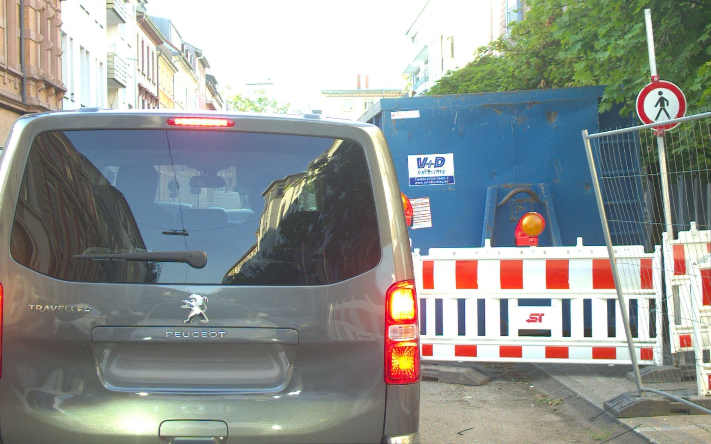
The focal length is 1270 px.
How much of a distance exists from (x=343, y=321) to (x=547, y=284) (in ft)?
20.2

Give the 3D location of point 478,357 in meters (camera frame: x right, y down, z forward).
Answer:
(1.08, 1.20, 10.94)

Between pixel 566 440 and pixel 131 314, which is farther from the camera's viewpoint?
pixel 566 440

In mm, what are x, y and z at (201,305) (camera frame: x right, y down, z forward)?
(-572, 330, 4778)

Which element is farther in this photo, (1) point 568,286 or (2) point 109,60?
(2) point 109,60

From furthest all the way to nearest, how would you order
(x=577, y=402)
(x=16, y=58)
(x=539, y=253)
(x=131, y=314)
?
(x=16, y=58), (x=539, y=253), (x=577, y=402), (x=131, y=314)

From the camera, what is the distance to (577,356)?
10.7 metres

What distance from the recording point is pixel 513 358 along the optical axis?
1084cm

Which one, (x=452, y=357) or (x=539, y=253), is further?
(x=539, y=253)

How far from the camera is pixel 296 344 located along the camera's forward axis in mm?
4819

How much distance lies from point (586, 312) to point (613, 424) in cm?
353

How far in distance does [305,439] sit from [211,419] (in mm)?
365

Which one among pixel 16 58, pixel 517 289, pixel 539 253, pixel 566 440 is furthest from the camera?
pixel 16 58

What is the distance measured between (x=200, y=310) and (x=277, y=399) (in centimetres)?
48

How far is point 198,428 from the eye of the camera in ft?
15.7

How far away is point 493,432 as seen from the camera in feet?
28.3

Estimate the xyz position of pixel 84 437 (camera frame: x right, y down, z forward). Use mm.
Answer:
(-1006, 821, 4755)

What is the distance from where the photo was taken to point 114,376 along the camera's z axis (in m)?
4.80

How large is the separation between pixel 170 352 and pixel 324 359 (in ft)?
1.90

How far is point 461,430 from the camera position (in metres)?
8.76

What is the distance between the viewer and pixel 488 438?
8.50m

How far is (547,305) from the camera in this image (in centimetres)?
1248

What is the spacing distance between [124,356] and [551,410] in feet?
18.6
